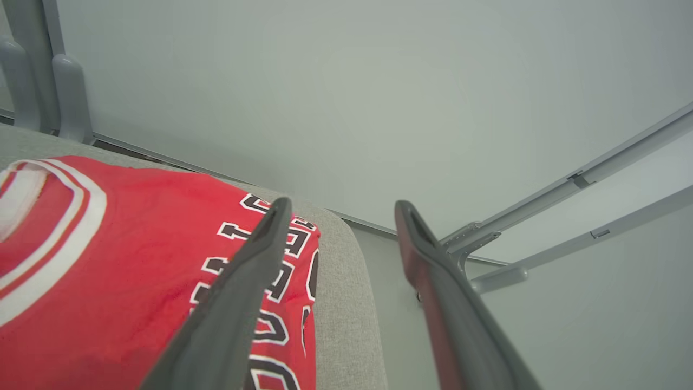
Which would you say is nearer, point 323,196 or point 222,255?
point 222,255

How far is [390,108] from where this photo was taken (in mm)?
502

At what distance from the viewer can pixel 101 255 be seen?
0.15 m

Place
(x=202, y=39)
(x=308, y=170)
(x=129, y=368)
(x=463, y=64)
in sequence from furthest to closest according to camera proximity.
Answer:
1. (x=308, y=170)
2. (x=463, y=64)
3. (x=202, y=39)
4. (x=129, y=368)

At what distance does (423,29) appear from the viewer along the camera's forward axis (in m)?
0.40

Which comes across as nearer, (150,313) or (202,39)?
(150,313)

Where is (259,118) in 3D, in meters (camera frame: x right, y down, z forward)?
(-0.160, -0.136, 0.495)

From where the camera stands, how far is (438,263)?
0.07 metres

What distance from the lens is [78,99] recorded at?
0.43 m

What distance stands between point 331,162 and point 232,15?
1.072ft

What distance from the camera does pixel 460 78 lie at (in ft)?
1.50

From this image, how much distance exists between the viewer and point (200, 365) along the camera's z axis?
5.1 centimetres

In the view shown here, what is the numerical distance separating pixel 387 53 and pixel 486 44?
0.506ft

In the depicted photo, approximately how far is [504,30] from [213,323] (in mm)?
497

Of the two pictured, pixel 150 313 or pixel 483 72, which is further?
pixel 483 72

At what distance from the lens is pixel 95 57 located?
0.38 m

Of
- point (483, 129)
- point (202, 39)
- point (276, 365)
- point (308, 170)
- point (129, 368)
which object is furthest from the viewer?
point (308, 170)

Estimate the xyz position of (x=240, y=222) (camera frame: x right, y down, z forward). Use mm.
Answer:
(-89, 26, 224)

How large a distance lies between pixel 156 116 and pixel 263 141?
7.52 inches

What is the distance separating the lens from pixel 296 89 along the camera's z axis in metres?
0.45

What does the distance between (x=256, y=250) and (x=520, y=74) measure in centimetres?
52.2

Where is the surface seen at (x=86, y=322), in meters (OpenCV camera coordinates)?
(-0.130, 0.066, 0.127)

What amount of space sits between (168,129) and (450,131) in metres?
0.55
